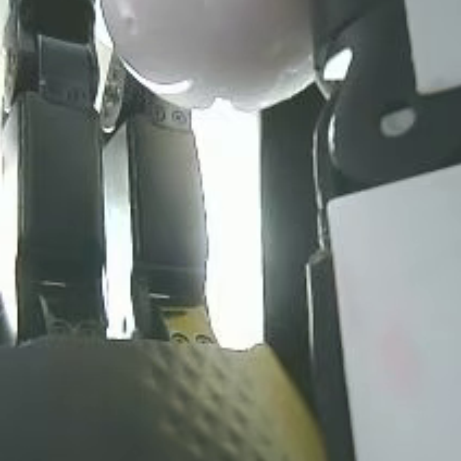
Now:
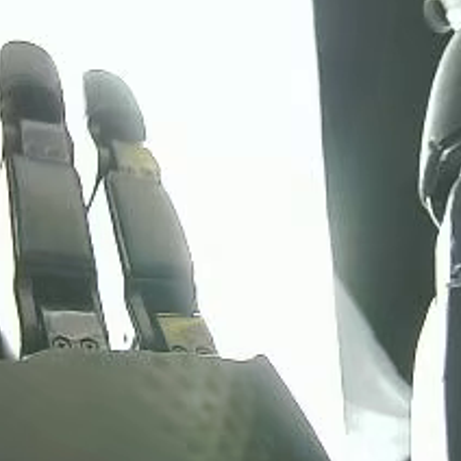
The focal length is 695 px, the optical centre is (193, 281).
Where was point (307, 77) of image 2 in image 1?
[247, 301]
